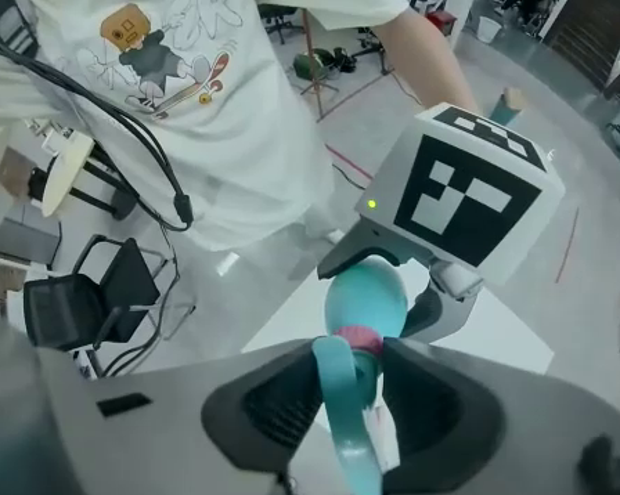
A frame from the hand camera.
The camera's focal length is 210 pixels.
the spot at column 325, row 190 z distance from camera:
54.6 cm
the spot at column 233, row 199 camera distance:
36.3 cm
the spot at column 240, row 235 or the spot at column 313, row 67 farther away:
the spot at column 313, row 67
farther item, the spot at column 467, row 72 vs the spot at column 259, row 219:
the spot at column 467, row 72
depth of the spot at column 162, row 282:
174.0 cm
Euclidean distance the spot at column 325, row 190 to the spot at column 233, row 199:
26.4 cm
